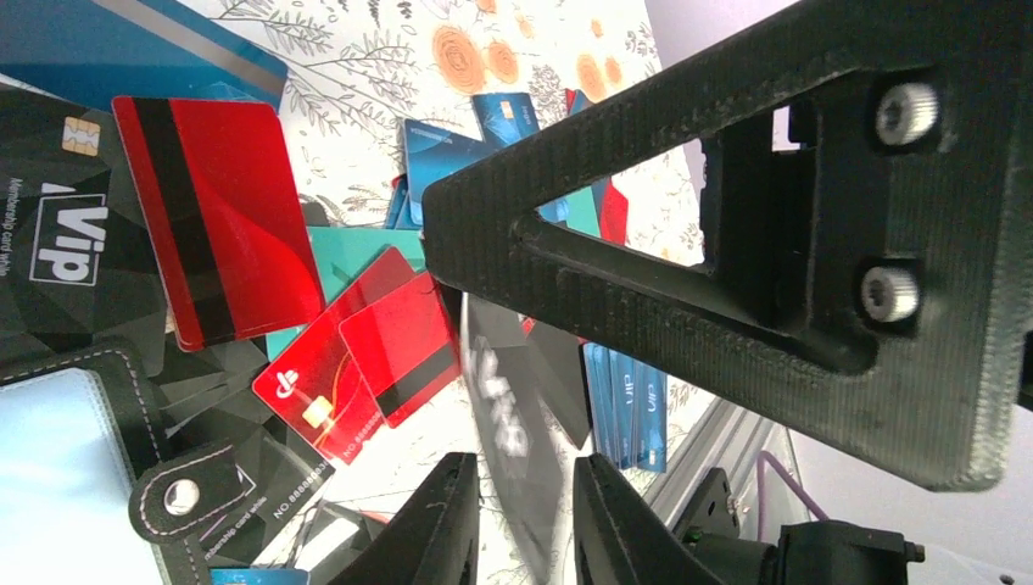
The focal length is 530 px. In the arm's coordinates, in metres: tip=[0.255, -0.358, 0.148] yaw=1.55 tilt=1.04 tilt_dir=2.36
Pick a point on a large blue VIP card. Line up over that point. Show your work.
Large blue VIP card: pixel (95, 49)
Going straight down, the gripper lands at: (229, 453)
Gap right in the picture ≈ -0.059 m
Gap up in the picture ≈ 0.130 m
Picture right, in the arm's axes = (cos(yaw), sin(yaw)) = (cos(1.55), sin(1.55)) = (0.021, 1.000)
Picture up, in the arm's axes = (-sin(yaw), cos(yaw)) = (-1.000, 0.021)
Move = gap right × picture right + gap up × picture up = -0.059 × (0.021, 1.000) + 0.130 × (-1.000, 0.021) = (-0.131, -0.056) m
Goal = tip + move = (0.255, -0.358) + (-0.131, -0.056) = (0.124, -0.414) m
Distance to move = √((-0.131)² + (-0.056)²) = 0.142 m
Lined up before the move (within 0.02 m)? 0.142 ≥ 0.02, so no
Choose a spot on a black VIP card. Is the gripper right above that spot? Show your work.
Black VIP card: pixel (81, 283)
Going straight down, the gripper lands at: (229, 453)
Gap right in the picture ≈ -0.050 m
Gap up in the picture ≈ 0.052 m
Picture right, in the arm's axes = (cos(yaw), sin(yaw)) = (cos(1.55), sin(1.55)) = (0.021, 1.000)
Picture up, in the arm's axes = (-sin(yaw), cos(yaw)) = (-1.000, 0.021)
Move = gap right × picture right + gap up × picture up = -0.050 × (0.021, 1.000) + 0.052 × (-1.000, 0.021) = (-0.053, -0.049) m
Goal = tip + move = (0.255, -0.358) + (-0.053, -0.049) = (0.202, -0.407) m
Distance to move = √((-0.053)² + (-0.049)²) = 0.072 m
Lined up (within 0.02 m)? 0.072 ≥ 0.02, so no
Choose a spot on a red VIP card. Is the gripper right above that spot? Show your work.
Red VIP card: pixel (206, 149)
Going straight down, the gripper lands at: (229, 453)
Gap right in the picture ≈ -0.023 m
Gap up in the picture ≈ 0.107 m
Picture right, in the arm's axes = (cos(yaw), sin(yaw)) = (cos(1.55), sin(1.55)) = (0.021, 1.000)
Picture up, in the arm's axes = (-sin(yaw), cos(yaw)) = (-1.000, 0.021)
Move = gap right × picture right + gap up × picture up = -0.023 × (0.021, 1.000) + 0.107 × (-1.000, 0.021) = (-0.107, -0.021) m
Goal = tip + move = (0.255, -0.358) + (-0.107, -0.021) = (0.148, -0.379) m
Distance to move = √((-0.107)² + (-0.021)²) = 0.109 m
Lined up (within 0.02 m)? 0.109 ≥ 0.02, so no
